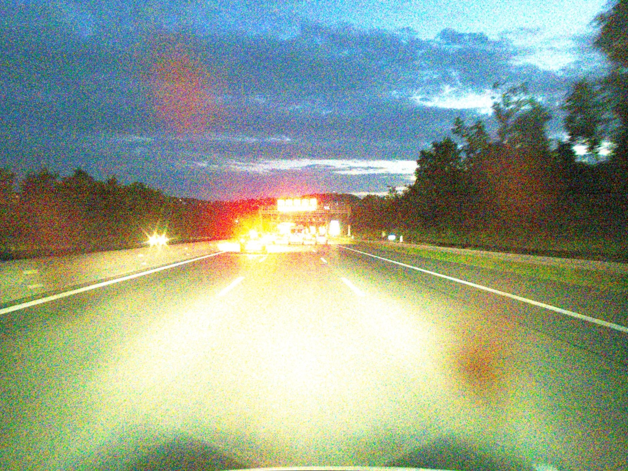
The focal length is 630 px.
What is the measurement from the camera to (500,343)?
9047 millimetres

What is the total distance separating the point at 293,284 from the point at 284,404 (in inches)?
504

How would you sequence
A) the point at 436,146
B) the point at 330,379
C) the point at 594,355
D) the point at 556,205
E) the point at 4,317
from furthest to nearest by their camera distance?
the point at 436,146, the point at 556,205, the point at 4,317, the point at 594,355, the point at 330,379

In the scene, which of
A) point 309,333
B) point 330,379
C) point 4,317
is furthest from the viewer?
point 4,317

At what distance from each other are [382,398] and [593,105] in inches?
1410

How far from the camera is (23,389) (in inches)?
238

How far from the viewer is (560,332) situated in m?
10.1

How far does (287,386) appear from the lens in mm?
6309

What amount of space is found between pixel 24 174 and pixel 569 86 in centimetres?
6362

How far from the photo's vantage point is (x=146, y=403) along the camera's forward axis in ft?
18.4

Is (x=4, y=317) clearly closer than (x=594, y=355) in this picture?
No

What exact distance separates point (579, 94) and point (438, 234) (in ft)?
92.2

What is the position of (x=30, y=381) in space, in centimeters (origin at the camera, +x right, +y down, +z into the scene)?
(-286, 140, 639)

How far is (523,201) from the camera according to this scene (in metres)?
38.6

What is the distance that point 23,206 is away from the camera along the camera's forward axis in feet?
243

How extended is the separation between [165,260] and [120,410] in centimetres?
2420

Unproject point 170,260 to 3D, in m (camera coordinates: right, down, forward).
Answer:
(-6.75, 1.13, 29.87)

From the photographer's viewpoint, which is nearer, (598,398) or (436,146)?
(598,398)

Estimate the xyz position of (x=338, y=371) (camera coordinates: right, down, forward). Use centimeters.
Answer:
(27, 144, 706)

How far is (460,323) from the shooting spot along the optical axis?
1097 centimetres

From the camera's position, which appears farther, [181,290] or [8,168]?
[8,168]

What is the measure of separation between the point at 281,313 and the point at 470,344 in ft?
13.9

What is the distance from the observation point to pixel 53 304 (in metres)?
12.8
